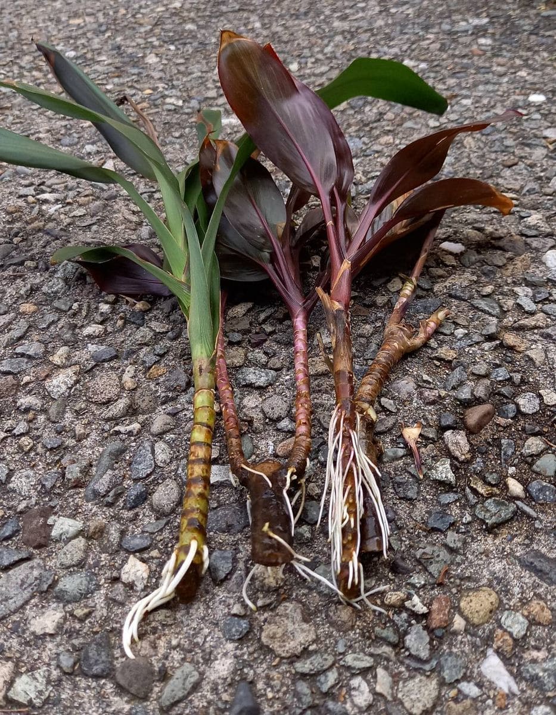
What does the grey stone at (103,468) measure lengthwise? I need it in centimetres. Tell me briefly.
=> The estimated length of the grey stone at (103,468) is 3.9 centimetres.
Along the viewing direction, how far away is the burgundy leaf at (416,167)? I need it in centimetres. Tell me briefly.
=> The estimated depth of the burgundy leaf at (416,167) from the camera is 61.8 centimetres.
